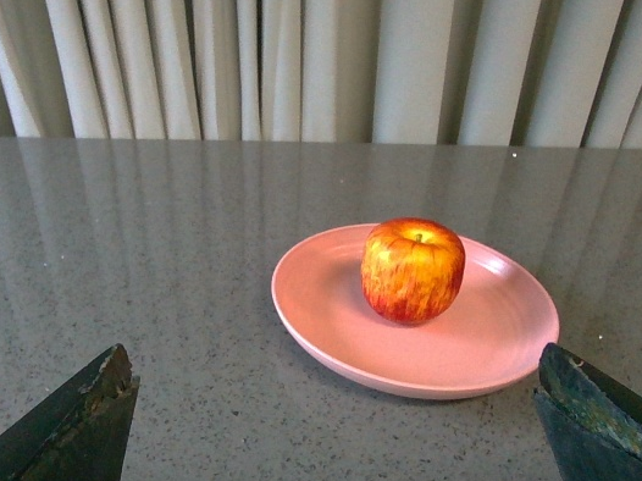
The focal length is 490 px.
- How far do I shift left or right to line up with the plate near (479,358)?
(A) 11.8 cm to the right (B) 11.8 cm to the left
- A
- How far into the scene is the plate near (479,358), counting from the camera?
(A) 202.8 cm (B) 58.5 cm (C) 108.9 cm (D) 31.4 cm
- D
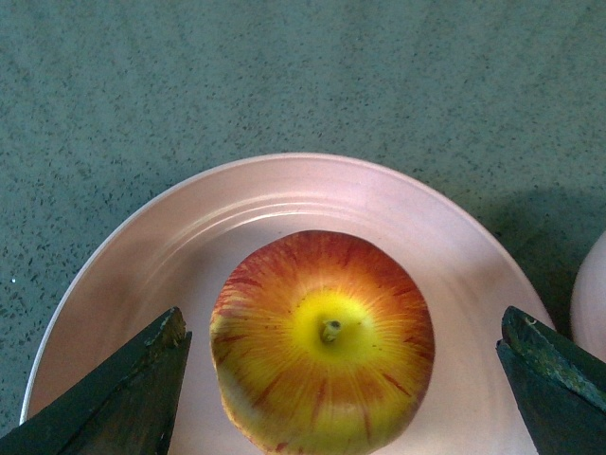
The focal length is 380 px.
- How far do I shift left or right to line up with the apple near (323,340)?
- 0.3 cm to the left
- How far into the scene is the apple near (323,340), counting from the camera?
(A) 5.1 cm (B) 10.1 cm
- B
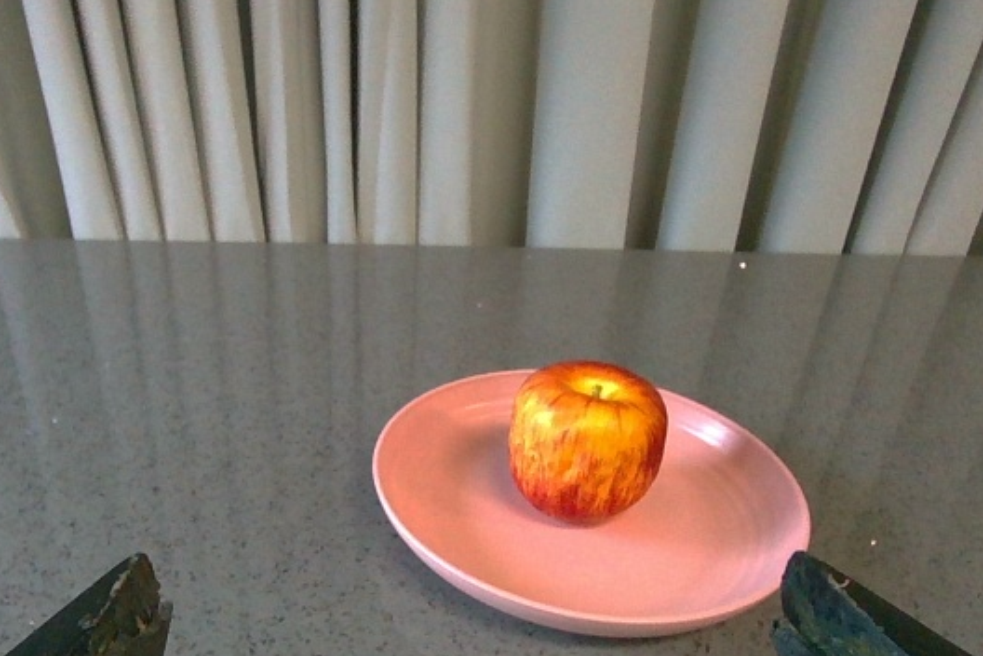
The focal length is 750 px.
- How far do I shift left or right to line up with the plate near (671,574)?
(A) 11.1 cm to the right (B) 11.1 cm to the left
- A
- How far into the scene is the apple, counting from the camera?
(A) 30.8 cm (B) 51.1 cm
- A
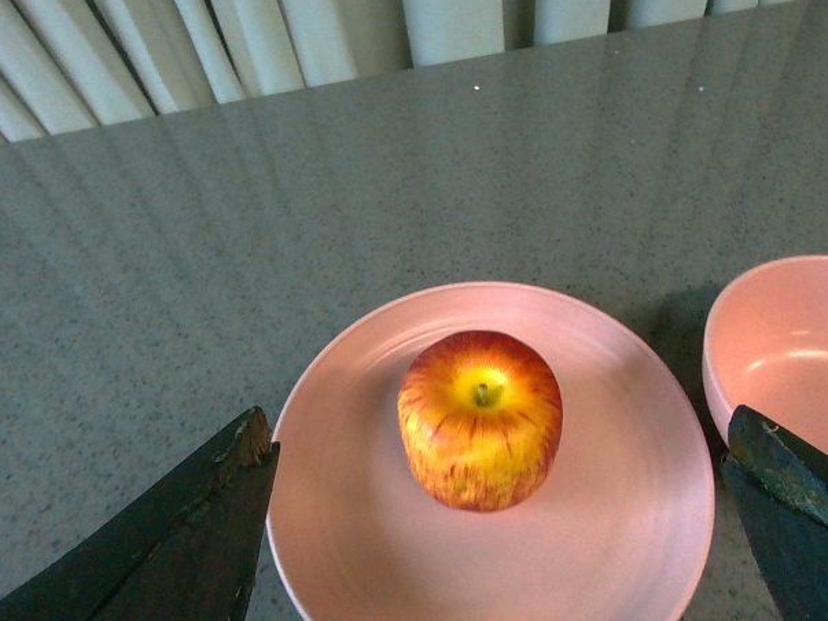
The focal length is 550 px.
- How far do I shift left or right to line up with the bowl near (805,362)?
(A) 18.0 cm to the left (B) 18.0 cm to the right
- B
- How far into the scene is the apple, counting from the camera?
(A) 20.6 cm (B) 39.7 cm
- A
